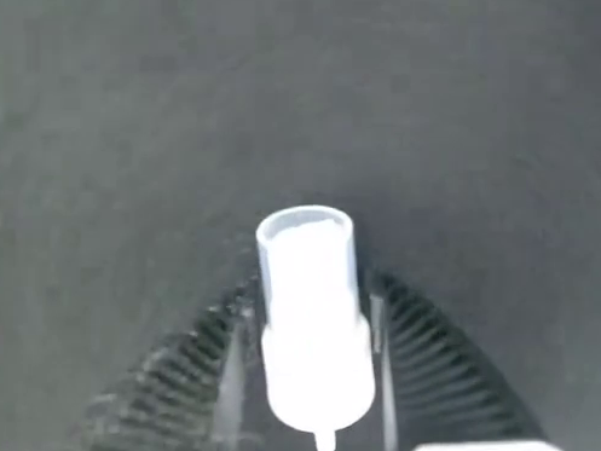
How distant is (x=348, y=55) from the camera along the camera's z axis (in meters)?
0.11

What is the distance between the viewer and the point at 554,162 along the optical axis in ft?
0.40

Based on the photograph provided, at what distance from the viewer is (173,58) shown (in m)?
0.10

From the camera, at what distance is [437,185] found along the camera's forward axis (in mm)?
120

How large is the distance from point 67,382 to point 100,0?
0.271 feet

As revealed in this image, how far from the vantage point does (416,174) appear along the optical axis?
0.12 m

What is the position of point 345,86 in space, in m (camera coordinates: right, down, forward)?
(0.009, -0.028, 0.110)

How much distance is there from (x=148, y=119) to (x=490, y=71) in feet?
0.23

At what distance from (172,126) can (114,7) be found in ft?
0.07

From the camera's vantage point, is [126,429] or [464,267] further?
[464,267]

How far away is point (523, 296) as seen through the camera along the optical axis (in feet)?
0.44

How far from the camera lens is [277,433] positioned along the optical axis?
0.14 m

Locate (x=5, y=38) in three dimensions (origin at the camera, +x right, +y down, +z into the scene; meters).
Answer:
(-0.052, -0.033, 0.101)

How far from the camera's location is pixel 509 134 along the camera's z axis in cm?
11.7

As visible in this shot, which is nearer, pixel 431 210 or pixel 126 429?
pixel 126 429

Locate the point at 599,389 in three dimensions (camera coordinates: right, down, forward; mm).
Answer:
(84, 47, 149)

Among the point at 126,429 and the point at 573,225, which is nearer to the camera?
the point at 126,429

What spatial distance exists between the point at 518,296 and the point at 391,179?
0.05m

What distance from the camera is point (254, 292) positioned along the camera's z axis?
0.12 meters

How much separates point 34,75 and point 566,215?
0.12m

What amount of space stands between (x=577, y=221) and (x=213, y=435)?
96 millimetres
